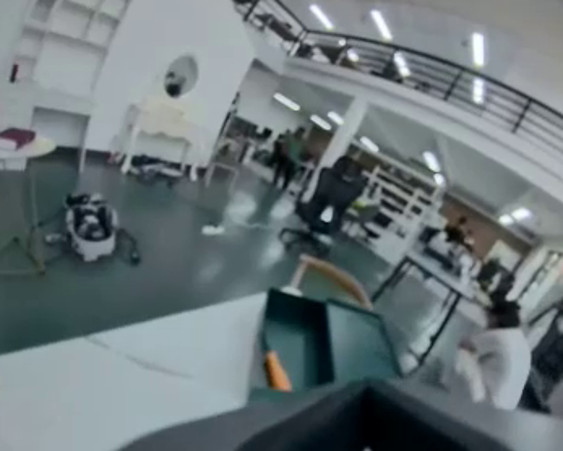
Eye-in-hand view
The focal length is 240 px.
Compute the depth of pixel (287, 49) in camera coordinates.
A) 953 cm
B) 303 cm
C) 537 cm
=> C) 537 cm
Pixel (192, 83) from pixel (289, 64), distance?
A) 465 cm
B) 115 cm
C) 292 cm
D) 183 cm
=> C) 292 cm
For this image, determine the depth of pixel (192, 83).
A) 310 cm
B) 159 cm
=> A) 310 cm
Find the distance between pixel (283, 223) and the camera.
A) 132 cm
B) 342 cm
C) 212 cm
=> B) 342 cm
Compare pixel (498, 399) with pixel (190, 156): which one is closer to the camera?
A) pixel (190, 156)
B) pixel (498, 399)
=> B) pixel (498, 399)
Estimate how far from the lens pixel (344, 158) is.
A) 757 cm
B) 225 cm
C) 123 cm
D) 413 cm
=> B) 225 cm
